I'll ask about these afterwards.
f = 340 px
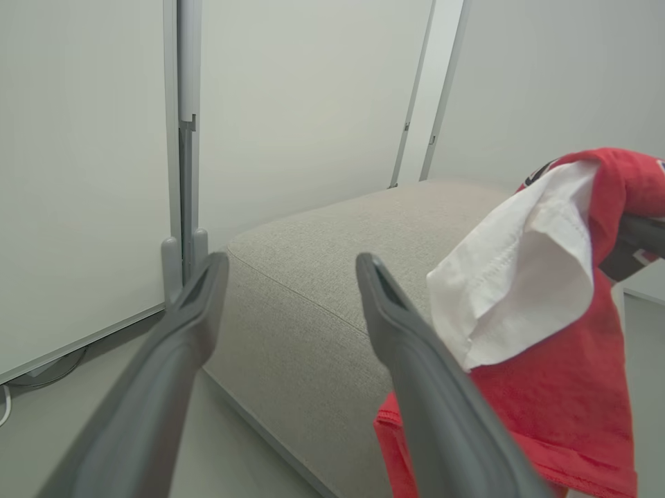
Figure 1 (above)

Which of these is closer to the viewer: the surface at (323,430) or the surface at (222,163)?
The surface at (323,430) is closest.
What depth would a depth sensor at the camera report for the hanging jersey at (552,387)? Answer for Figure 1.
18 centimetres from the camera.
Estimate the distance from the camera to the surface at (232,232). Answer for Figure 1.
Approximately 86 centimetres.
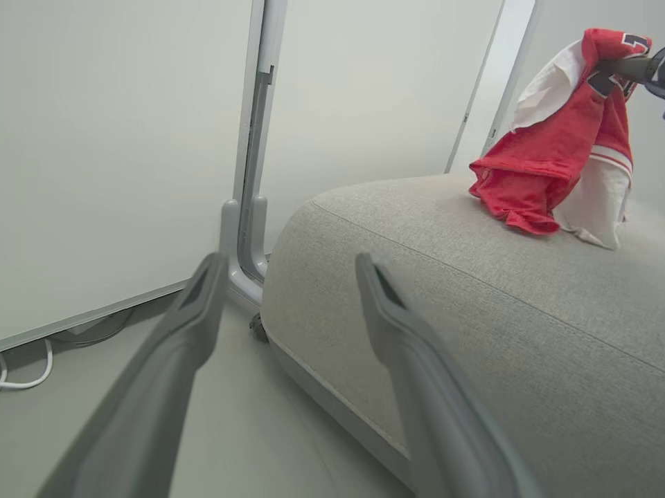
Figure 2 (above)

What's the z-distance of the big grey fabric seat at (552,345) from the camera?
Looks like 29 centimetres.
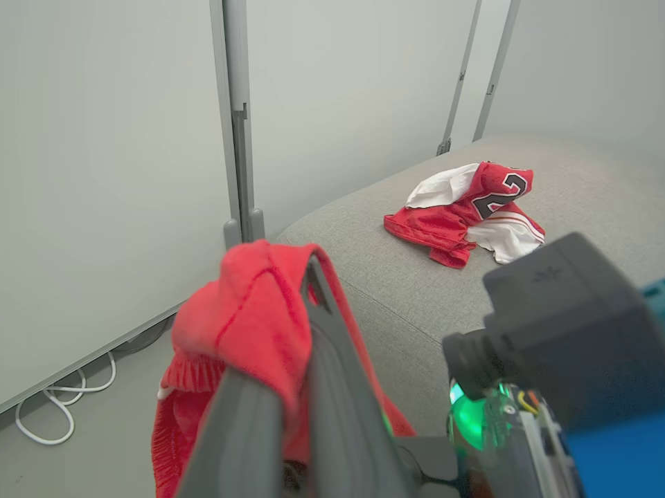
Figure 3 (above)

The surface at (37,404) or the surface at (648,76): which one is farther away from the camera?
I think the surface at (648,76).
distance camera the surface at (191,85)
Its depth is about 58 centimetres.
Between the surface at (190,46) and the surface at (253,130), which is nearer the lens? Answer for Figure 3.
The surface at (190,46) is closer.
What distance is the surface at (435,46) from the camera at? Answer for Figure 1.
About 128 centimetres from the camera.
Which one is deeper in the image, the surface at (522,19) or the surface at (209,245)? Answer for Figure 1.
That would be the surface at (522,19).
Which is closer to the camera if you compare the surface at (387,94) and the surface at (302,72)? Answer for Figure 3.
It looks like the surface at (302,72) is nearer.
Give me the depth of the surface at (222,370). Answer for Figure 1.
Depth: 51 centimetres.
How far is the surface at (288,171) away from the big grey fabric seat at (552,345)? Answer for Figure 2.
Somewhere around 60 centimetres.
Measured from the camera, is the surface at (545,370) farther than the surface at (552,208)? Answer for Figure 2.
No.
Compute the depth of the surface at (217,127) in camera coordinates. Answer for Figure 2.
Maybe 57 centimetres.
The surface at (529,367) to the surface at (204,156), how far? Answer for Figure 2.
54 centimetres or so.
